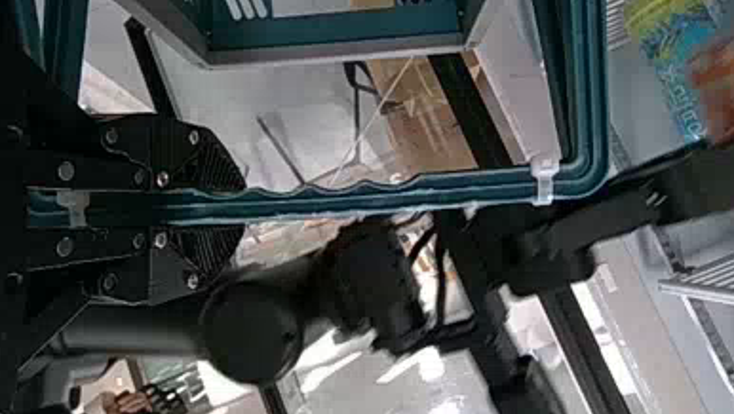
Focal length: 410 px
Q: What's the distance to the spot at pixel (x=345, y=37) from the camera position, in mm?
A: 216 mm.
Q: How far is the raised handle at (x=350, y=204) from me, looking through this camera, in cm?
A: 13.3 cm.
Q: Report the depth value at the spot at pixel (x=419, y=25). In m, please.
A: 0.216 m.
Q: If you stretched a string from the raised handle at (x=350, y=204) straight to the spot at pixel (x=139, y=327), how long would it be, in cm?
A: 25.1 cm.
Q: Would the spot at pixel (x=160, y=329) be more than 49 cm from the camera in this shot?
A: No.
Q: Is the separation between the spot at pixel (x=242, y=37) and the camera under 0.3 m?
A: Yes.
